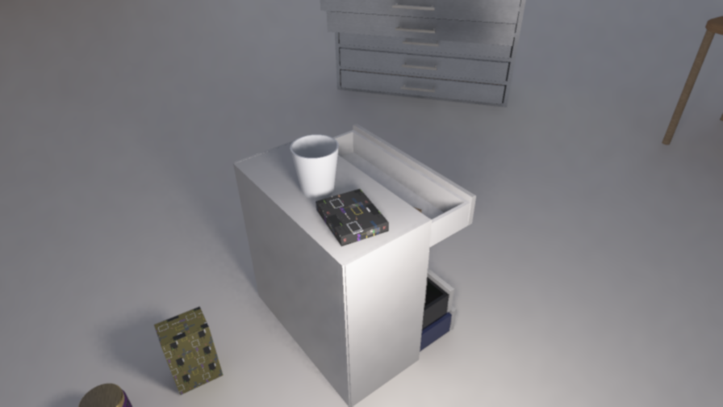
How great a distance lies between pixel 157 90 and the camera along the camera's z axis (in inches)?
93.36

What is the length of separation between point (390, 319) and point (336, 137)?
0.456 meters

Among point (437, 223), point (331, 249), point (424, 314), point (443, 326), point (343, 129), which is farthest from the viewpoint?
point (343, 129)

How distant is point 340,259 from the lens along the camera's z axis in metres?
0.818

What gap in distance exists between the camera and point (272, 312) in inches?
49.57

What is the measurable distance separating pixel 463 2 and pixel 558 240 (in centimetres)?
90.0

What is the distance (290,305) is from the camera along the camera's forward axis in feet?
3.660

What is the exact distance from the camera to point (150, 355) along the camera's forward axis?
3.803 ft

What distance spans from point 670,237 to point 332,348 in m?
1.106

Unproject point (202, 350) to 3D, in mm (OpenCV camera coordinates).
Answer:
(-333, 306, 1039)

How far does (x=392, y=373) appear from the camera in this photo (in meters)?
1.092

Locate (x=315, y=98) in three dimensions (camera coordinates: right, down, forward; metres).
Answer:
(-0.210, -0.484, 2.286)

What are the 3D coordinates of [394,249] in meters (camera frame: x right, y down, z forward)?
(0.059, 0.080, 0.869)

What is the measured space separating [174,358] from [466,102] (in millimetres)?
1668

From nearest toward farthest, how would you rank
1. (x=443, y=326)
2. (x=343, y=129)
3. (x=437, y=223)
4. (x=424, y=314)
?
(x=437, y=223) < (x=424, y=314) < (x=443, y=326) < (x=343, y=129)

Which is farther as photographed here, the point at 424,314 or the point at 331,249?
the point at 424,314

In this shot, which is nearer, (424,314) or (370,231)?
(370,231)

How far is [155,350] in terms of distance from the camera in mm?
1170

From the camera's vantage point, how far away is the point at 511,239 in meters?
1.476

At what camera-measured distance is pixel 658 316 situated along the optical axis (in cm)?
123.7

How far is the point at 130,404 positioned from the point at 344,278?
1.790 feet

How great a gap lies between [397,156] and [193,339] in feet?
1.900
